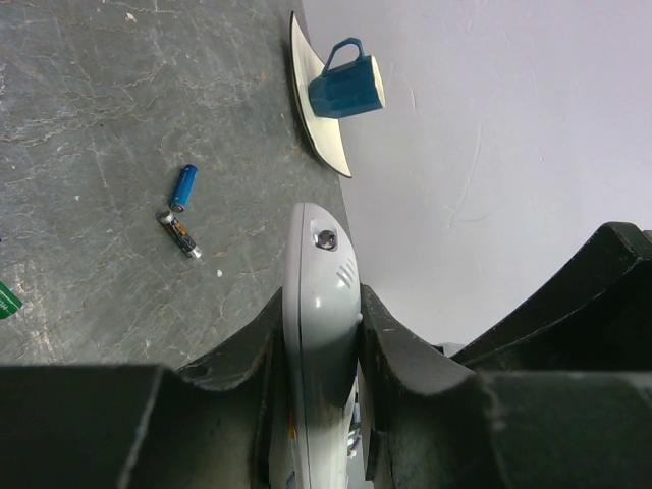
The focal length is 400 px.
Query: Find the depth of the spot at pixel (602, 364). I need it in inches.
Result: The depth is 5.9 inches.
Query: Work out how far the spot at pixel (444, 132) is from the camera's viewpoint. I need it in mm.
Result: About 747 millimetres from the camera.
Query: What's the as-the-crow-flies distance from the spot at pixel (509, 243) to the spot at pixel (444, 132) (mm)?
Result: Roughly 242 millimetres in a straight line.
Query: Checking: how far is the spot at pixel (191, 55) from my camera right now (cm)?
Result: Depth: 35.6 centimetres.
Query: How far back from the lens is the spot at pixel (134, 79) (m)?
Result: Depth: 0.281 metres.
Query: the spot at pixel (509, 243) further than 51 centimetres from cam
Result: yes
